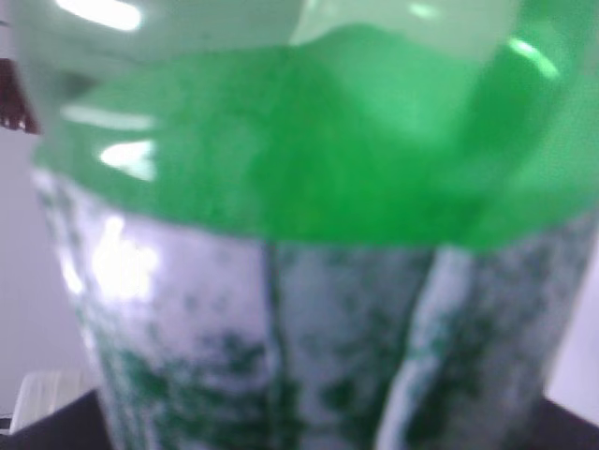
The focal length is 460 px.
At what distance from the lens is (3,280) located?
459 mm

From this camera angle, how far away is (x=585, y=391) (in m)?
0.162

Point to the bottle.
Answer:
(309, 187)

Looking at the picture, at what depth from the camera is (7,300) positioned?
1.524ft
